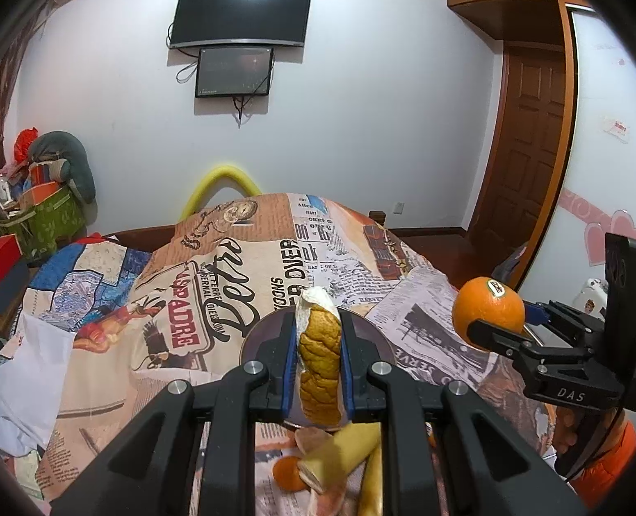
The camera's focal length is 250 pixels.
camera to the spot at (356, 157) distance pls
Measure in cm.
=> Approximately 153.5 cm.
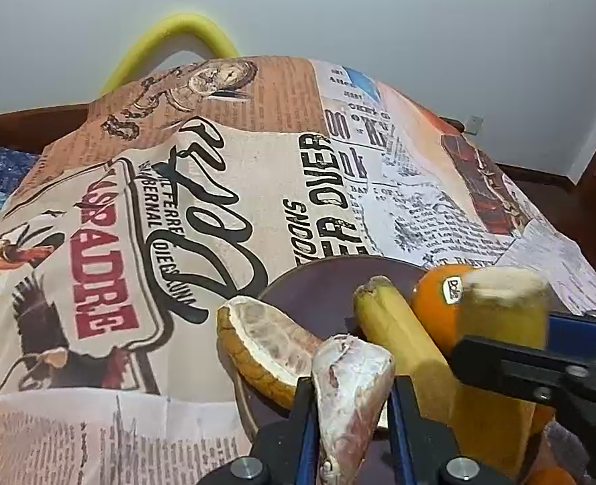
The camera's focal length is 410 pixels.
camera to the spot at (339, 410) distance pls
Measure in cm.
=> Approximately 10.0 cm.
